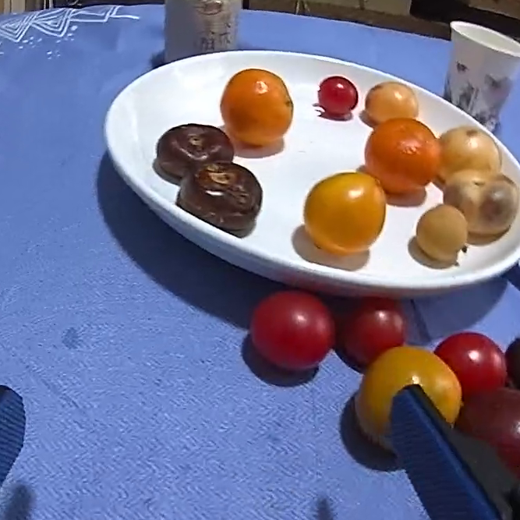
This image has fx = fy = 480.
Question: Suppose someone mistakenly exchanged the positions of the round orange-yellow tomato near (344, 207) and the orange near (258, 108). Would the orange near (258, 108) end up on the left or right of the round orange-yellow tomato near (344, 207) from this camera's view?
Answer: right

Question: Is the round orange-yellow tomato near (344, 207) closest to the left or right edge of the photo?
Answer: right

